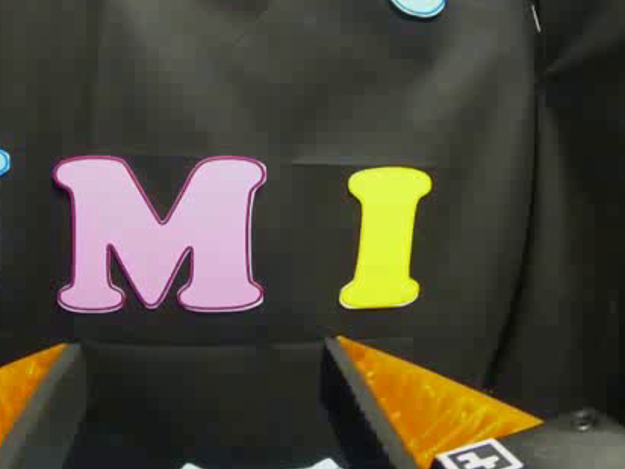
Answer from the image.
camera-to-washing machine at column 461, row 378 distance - no washing machine in view
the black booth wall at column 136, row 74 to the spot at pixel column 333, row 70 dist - 0.360 metres
